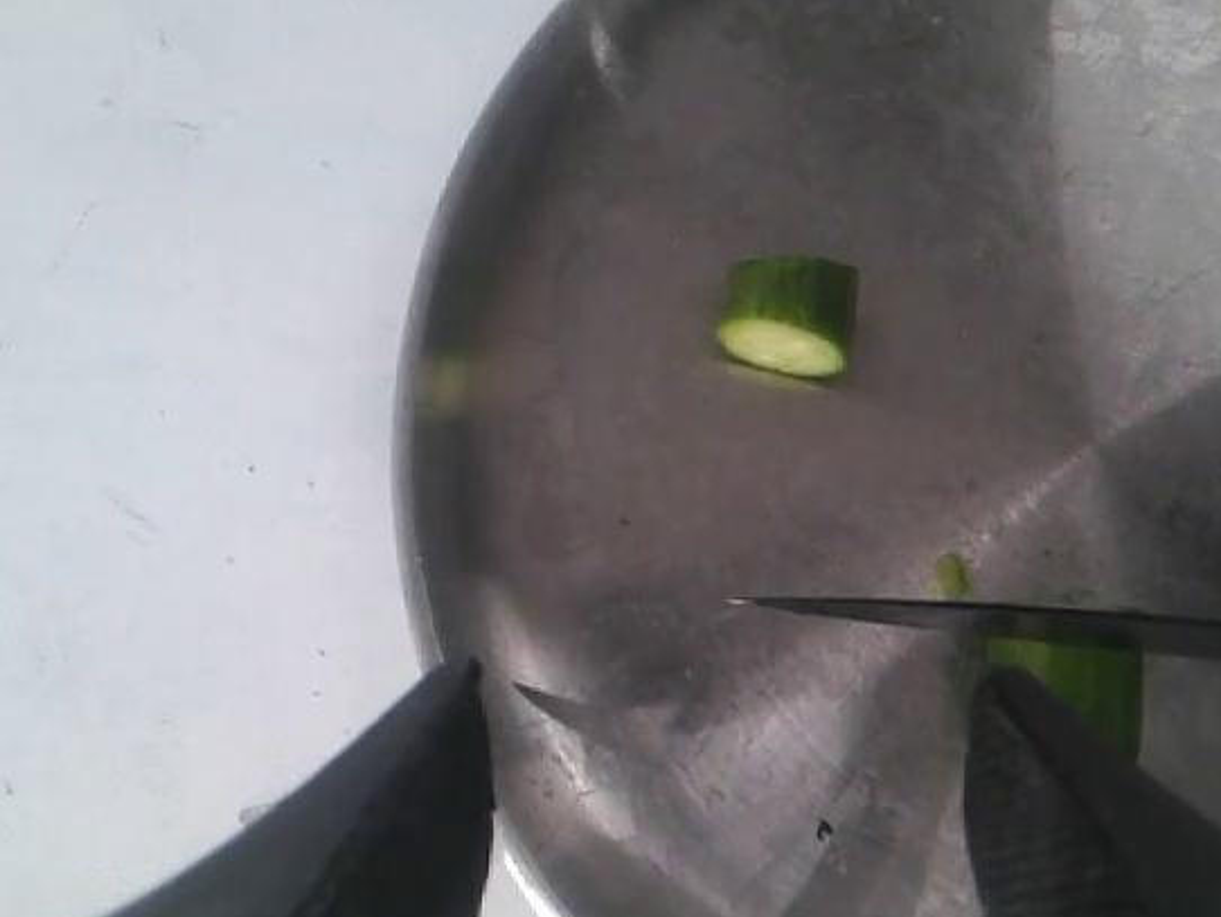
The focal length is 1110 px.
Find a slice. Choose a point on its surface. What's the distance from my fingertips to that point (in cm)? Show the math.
Where the fingertips would meet: at (732, 745), depth ≈ 12.0 cm
Slice: at (789, 318), depth ≈ 17.0 cm
Forward = object depth − fingertip depth = 17.0 − 12.0 = 5.0 cm
Right of the fingertips ≈ 1.0 cm
Down from the fingertips ≈ -5.2 cm
Straight-line distance = √(forward² + right² + down²) = √(5.0² + 1.0² + (-5.2)²) = 7.3 cm
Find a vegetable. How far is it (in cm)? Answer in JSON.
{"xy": [1093, 686], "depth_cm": 17.0}
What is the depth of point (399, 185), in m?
0.229
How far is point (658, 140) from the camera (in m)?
0.202
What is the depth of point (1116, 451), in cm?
19.6
